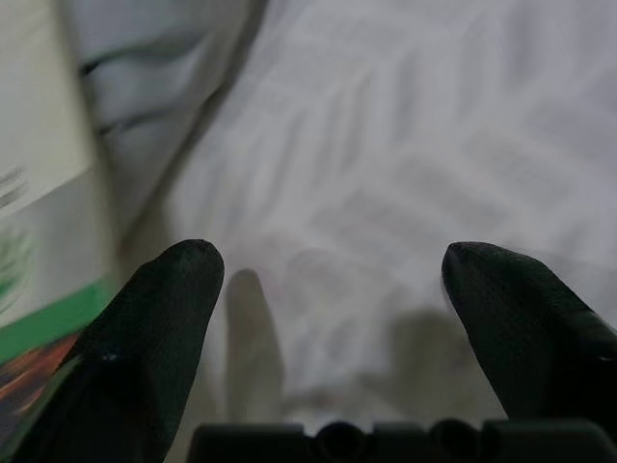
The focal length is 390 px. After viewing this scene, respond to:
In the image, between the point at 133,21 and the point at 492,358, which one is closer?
the point at 492,358

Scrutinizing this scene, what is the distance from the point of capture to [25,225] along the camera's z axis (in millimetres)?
105

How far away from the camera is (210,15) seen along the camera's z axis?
12.7 cm

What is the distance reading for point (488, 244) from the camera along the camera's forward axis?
0.097 metres

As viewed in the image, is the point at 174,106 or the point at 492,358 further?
the point at 174,106

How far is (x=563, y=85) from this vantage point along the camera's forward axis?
103mm

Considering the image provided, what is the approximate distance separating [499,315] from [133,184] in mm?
109

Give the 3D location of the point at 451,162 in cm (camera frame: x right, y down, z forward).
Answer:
(4.0, -1.8, 10.8)

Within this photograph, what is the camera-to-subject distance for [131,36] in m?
0.112

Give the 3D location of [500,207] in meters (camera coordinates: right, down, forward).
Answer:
(0.050, -0.005, 0.101)

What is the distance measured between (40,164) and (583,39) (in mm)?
151

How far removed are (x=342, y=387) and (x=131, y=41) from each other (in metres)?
0.115

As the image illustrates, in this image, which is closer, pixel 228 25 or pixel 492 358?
pixel 492 358

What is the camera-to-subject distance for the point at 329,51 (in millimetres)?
129

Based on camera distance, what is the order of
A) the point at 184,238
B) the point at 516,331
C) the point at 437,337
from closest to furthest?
the point at 516,331 → the point at 437,337 → the point at 184,238

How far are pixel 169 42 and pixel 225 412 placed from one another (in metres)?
0.112

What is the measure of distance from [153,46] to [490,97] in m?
0.099

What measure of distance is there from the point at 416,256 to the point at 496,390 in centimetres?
3.8

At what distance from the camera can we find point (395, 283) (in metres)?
0.106

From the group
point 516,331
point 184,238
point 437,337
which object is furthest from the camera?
point 184,238

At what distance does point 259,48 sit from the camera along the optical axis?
0.448 feet

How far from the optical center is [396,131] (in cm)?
11.5

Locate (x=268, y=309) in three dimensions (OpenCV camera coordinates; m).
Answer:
(-0.012, 0.024, 0.114)
